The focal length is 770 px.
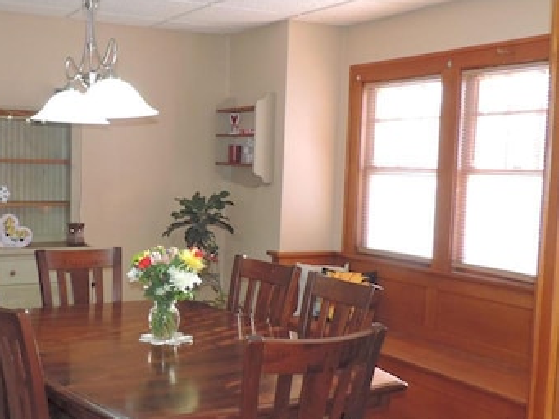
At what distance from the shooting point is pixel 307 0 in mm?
4644

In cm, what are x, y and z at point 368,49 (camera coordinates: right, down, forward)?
(57, -105, 525)

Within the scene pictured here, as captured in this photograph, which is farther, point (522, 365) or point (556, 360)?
point (522, 365)

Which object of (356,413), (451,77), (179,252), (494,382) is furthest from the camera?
(451,77)

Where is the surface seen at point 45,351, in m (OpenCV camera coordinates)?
(-0.90, 0.54, 2.86)

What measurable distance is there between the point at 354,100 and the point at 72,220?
81.7 inches

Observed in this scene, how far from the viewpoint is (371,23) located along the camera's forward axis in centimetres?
523

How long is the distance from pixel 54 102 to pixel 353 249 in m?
2.94

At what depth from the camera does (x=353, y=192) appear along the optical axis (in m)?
5.39

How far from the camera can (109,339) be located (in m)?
3.08

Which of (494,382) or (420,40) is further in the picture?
(420,40)

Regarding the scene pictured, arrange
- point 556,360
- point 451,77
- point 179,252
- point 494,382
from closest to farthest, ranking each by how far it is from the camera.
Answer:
point 556,360 < point 179,252 < point 494,382 < point 451,77

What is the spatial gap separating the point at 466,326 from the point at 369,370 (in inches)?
94.2

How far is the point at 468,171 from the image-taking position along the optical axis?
182 inches

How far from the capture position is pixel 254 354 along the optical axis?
2.04m

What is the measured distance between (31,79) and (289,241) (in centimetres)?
207

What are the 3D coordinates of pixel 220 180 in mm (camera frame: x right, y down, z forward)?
(-461, -221, 5993)

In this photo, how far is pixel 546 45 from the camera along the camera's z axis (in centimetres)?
406

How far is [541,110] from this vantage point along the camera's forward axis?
13.9ft

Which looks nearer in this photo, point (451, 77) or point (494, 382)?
point (494, 382)

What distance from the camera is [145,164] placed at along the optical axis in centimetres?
570

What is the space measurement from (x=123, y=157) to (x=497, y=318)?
9.21 ft

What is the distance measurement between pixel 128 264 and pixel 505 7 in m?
3.19
